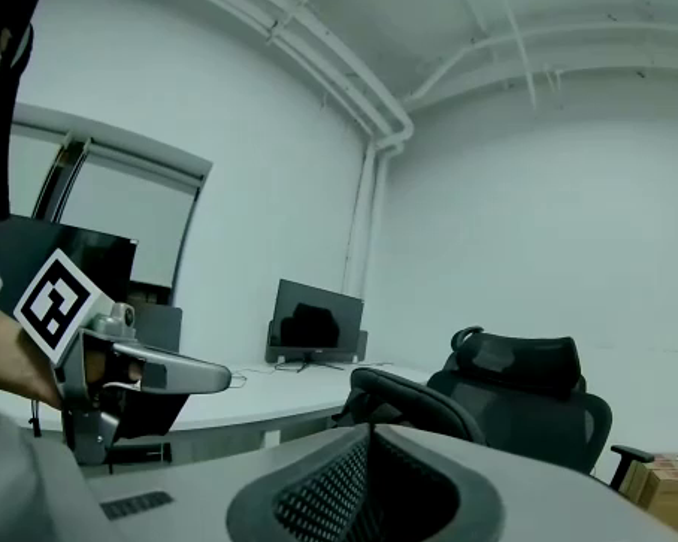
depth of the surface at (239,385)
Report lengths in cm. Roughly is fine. The camera is 81 cm from the surface at (239,385).
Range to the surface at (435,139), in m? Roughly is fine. Estimated at 2.15 m.
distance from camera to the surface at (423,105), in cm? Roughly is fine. About 238 cm from the camera.
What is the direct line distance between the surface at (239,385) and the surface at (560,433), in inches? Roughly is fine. 41 in or so.
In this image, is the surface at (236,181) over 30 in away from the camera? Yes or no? Yes
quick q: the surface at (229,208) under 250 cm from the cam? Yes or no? Yes
